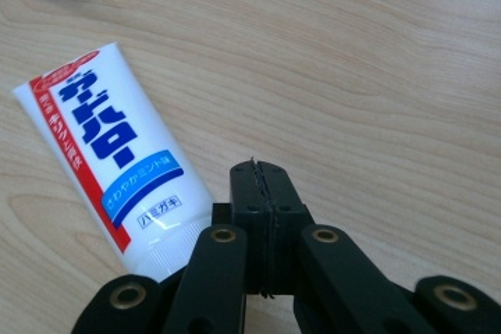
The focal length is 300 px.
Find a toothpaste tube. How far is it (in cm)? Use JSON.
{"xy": [112, 163], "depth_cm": 13.2}
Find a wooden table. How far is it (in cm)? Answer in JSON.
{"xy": [387, 89], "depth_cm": 16.5}
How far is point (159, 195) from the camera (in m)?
0.127
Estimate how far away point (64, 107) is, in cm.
14.5
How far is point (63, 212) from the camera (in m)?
0.139
